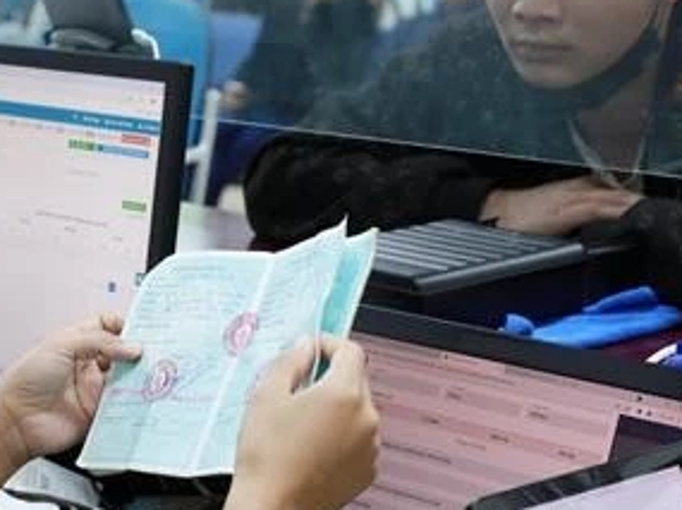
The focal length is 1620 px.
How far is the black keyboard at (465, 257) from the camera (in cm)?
136.9
